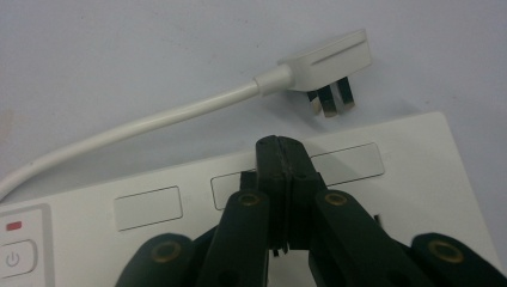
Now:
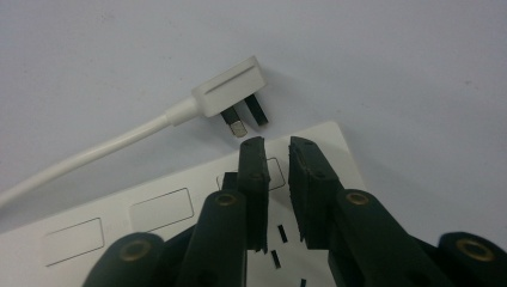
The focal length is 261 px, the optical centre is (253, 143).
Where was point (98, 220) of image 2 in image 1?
[176, 189]
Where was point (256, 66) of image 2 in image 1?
[366, 41]
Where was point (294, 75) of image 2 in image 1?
[383, 58]
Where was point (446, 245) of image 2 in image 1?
on the gripper
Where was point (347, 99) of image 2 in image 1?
[438, 90]
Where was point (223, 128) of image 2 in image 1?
[303, 105]
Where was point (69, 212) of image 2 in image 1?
[144, 176]
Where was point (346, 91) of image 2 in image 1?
[438, 81]
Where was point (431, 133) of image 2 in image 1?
out of view
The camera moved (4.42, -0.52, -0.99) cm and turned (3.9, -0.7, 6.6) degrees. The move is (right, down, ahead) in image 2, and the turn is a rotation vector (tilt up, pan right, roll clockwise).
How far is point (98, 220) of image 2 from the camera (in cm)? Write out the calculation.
Same point in image 1: (176, 189)
Lens distortion: small
Corrected for the turn = (176, 189) rotated by (-3.9, 0.7, -6.6) degrees = (185, 216)
Parallax in x = 185 - 98 = 87 px
Pixels from centre = 185 - 253 = -68 px
Depth = (focal length · move right - pixels from centre · move ahead) / parallax = (261 · 4.42 - (-68) · (-0.99)) / 87 = (1153.62 - 67.32) / 87 = 1086.3 / 87 = 12.5 cm
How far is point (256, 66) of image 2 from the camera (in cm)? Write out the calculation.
Same point in image 1: (366, 41)
Lens distortion: small
Corrected for the turn = (366, 41) rotated by (-3.9, 0.7, -6.6) degrees = (356, 48)
Parallax in x = 356 - 256 = 100 px
Pixels from centre = 356 - 253 = 103 px
Depth = (focal length · move right - pixels from centre · move ahead) / parallax = (261 · 4.42 - 103 · (-0.99)) / 100 = (1153.62 - (-101.97)) / 100 = 1255.59 / 100 = 12.6 cm
